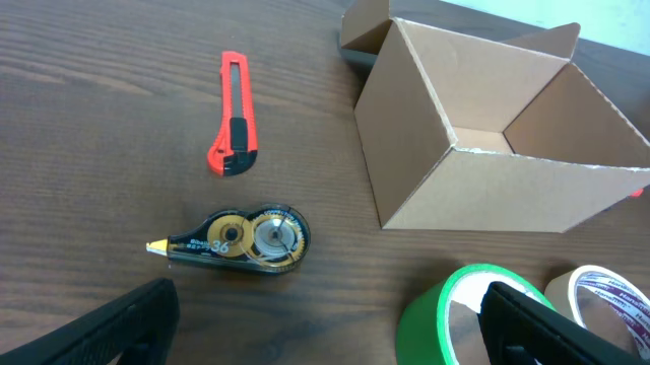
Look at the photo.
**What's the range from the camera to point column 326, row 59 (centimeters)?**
roughly 45.2 centimeters

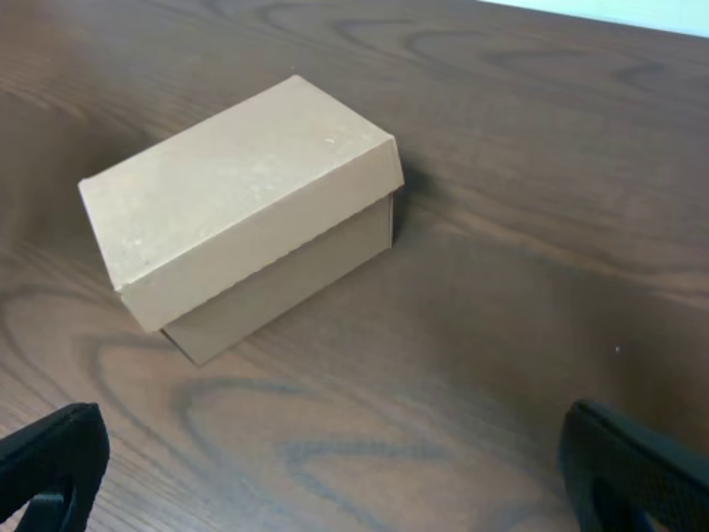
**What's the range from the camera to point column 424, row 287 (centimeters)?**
roughly 40.4 centimeters

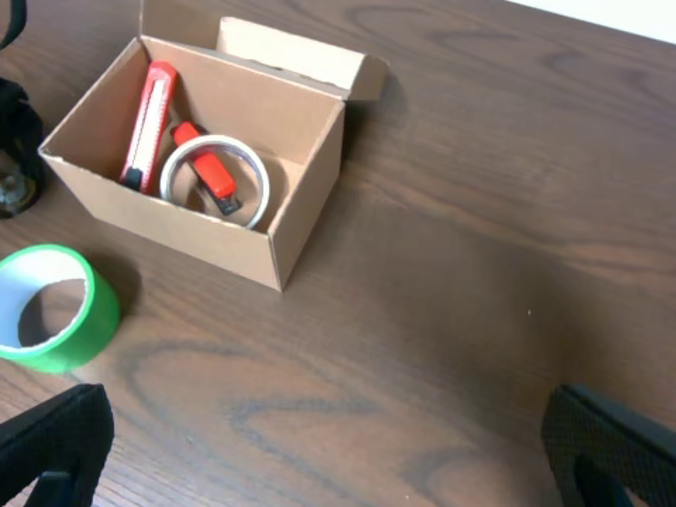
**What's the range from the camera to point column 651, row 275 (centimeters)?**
roughly 41.2 centimeters

